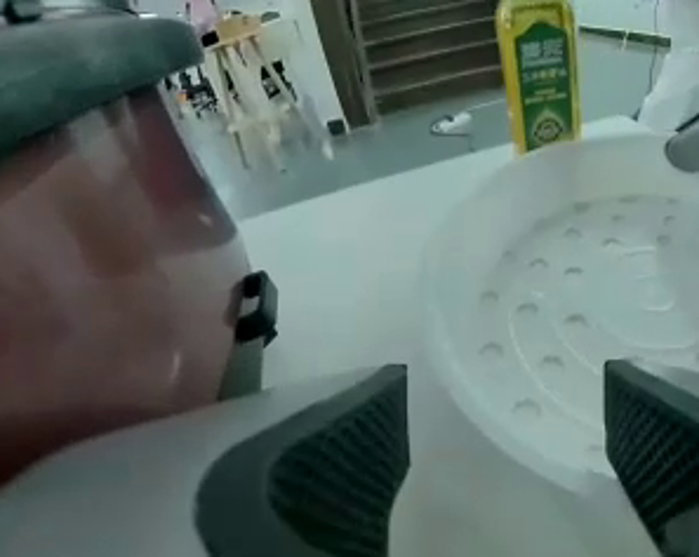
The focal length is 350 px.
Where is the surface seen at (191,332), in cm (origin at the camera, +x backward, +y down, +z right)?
(-11.2, 1.6, -4.6)

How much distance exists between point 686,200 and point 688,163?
0.024 metres

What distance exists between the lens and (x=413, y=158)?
63.00 inches

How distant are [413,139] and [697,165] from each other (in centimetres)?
175.1

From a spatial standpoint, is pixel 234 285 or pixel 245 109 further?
pixel 245 109

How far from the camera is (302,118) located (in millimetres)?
2288

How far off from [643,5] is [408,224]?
3.631 meters

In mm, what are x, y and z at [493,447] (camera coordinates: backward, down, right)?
(-133, 70, 51)

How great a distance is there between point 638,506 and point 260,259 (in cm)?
29.8

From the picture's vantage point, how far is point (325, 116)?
2.137 m

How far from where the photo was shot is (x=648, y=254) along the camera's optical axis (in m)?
0.144

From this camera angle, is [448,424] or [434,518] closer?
[434,518]

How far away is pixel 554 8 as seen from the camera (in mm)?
141

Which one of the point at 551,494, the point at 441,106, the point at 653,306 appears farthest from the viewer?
the point at 441,106

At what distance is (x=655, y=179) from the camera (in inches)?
5.99

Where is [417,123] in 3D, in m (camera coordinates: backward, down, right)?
(-1.877, -0.868, 0.340)

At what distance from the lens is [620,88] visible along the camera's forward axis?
1.501m

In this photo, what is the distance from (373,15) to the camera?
241.2cm

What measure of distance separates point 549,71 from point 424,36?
2630 mm

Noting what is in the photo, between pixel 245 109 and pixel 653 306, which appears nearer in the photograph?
pixel 653 306

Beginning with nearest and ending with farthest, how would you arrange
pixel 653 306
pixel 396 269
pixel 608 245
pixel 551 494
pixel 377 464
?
1. pixel 377 464
2. pixel 551 494
3. pixel 653 306
4. pixel 608 245
5. pixel 396 269

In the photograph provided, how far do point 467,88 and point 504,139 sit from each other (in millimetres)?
854

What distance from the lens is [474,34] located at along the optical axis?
2095 mm
